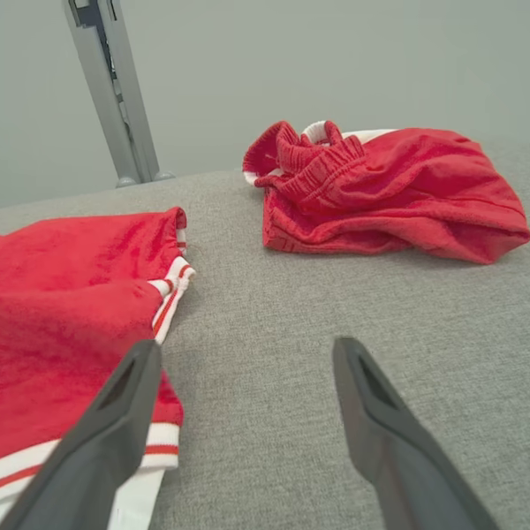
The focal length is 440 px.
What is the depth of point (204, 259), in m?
0.284
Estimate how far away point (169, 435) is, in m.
0.170
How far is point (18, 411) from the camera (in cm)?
19.0
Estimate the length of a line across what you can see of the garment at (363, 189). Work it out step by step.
True size ≈ 17.4 cm
Opposite edges: (250, 183), (518, 199)
Size in the image = √((518 − 250)² + (199 − 183)²) = 268 px
